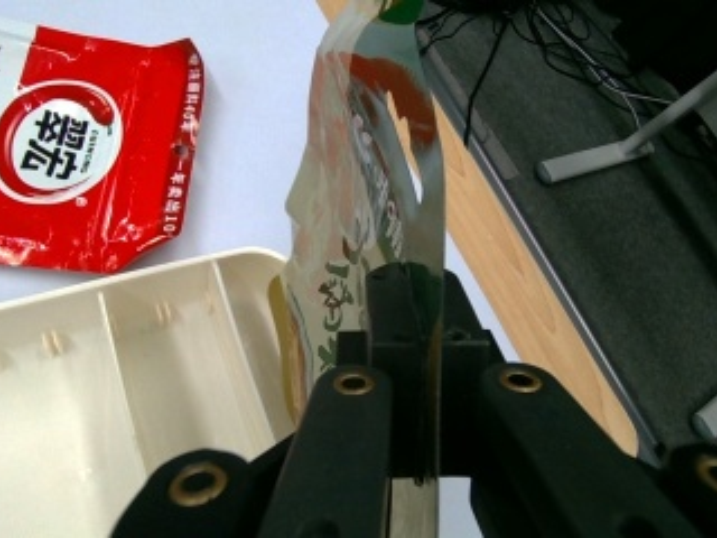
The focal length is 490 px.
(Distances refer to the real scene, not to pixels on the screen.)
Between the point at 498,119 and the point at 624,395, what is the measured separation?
2.721 feet

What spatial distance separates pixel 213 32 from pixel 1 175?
17.0 centimetres

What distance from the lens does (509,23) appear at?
160.2cm

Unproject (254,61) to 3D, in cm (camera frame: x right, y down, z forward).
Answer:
(-7.4, -14.8, 34.8)

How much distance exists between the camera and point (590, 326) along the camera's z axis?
125.1 centimetres

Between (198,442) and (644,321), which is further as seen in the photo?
(644,321)

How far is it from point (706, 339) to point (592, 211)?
48.8 centimetres

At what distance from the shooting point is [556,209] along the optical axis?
1.365 metres

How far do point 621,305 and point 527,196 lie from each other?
394mm

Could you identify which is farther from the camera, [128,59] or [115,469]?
[128,59]

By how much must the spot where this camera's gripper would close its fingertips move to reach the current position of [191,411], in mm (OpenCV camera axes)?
(-95, 65, 133)

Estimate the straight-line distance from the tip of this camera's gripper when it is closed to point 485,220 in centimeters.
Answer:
29.5

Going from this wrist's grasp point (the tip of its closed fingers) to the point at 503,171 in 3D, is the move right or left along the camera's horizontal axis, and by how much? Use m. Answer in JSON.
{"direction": "right", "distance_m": 0.394}

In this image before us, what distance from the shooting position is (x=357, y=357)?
3.44 inches

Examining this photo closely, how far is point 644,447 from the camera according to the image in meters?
1.150

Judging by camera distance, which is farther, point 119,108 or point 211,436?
point 119,108

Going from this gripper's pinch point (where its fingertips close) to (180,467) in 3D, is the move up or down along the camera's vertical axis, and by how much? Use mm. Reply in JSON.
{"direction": "down", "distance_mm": 17}

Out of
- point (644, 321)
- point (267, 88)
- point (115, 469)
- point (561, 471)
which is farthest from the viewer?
point (644, 321)

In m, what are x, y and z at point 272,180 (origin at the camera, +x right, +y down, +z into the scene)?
(-0.056, -0.058, 0.317)

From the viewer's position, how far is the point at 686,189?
1.597m

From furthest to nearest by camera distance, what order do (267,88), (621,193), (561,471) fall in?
(621,193) → (267,88) → (561,471)

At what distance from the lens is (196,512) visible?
5.1 cm

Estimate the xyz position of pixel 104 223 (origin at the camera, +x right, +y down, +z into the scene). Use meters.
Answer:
(-0.135, -0.025, 0.261)

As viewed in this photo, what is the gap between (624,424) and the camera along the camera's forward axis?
0.361m

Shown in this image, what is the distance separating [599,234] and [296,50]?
125.9 cm

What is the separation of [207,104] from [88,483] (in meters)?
0.230

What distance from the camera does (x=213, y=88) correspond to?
32.9cm
